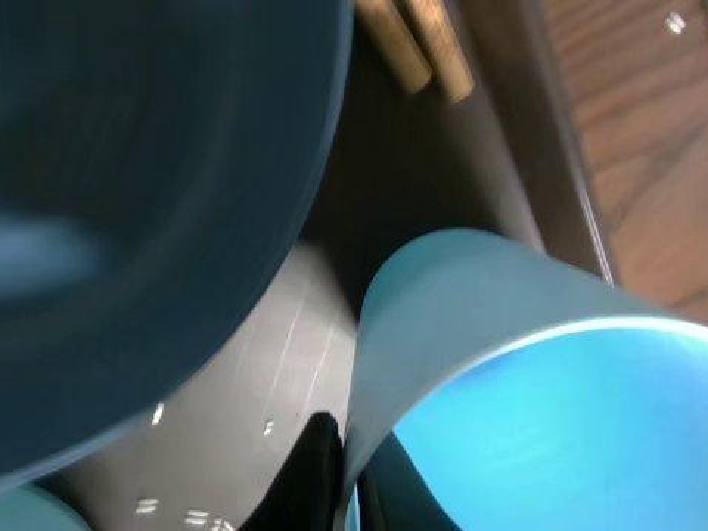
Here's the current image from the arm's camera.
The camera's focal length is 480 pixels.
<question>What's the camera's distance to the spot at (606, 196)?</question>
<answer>About 15.7 cm</answer>
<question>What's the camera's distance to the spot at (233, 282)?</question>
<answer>About 10.3 cm</answer>
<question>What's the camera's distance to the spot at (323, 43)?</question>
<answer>About 8.6 cm</answer>
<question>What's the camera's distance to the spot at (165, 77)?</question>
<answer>About 12.1 cm</answer>
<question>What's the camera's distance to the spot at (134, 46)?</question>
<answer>About 11.8 cm</answer>
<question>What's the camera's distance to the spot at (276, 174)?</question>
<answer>About 10.1 cm</answer>
